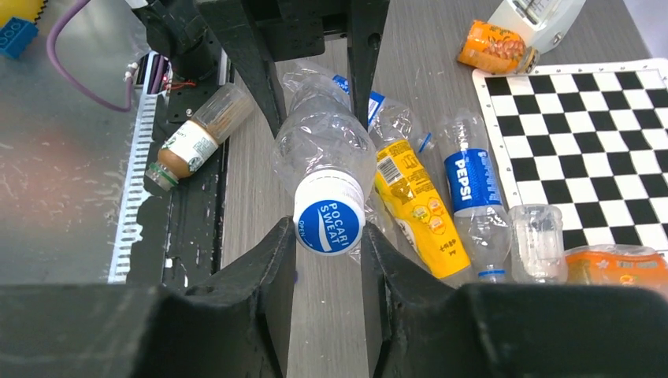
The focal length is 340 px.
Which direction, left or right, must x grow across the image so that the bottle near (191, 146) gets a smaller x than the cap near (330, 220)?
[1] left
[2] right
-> [2] right
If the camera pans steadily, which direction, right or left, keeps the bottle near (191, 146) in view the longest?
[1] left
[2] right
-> [1] left
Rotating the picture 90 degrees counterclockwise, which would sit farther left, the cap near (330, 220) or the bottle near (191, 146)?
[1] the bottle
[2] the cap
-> [1] the bottle
